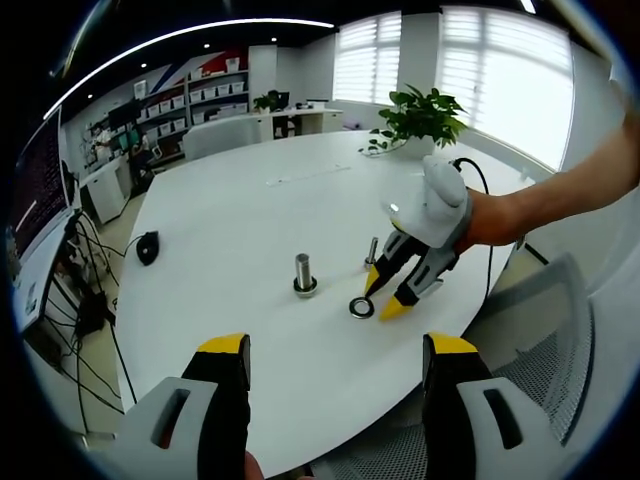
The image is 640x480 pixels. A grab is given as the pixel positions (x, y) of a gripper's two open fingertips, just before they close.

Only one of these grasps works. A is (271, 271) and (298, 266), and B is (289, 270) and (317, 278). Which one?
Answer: B

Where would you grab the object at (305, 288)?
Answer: [[291, 277], [315, 272]]

